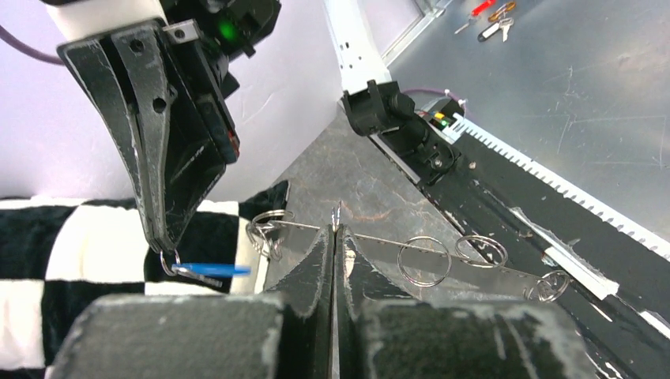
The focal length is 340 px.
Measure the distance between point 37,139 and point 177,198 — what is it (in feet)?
2.229

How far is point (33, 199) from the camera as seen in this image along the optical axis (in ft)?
2.134

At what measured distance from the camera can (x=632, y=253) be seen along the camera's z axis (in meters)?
0.327

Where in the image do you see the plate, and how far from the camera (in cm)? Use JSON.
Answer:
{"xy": [490, 272], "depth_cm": 40.8}

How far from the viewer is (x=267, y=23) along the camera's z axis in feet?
1.067

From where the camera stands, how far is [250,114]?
77.5 centimetres

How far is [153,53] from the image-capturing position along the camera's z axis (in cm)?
18.7

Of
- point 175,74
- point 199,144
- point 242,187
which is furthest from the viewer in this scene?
point 242,187

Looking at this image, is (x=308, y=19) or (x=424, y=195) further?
(x=308, y=19)

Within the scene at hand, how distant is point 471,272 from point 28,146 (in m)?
0.826

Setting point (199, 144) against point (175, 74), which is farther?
point (199, 144)

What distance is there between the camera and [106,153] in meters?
0.715

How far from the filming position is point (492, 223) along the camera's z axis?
0.434 metres

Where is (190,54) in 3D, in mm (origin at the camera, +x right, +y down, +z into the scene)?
(-95, -86, 215)

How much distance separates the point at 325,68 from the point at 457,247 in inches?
20.33

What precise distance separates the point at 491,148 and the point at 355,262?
0.449m

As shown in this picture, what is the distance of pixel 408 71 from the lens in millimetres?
719

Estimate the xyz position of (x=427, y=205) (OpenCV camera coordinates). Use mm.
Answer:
(132, 23, 514)

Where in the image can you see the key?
(209, 270)
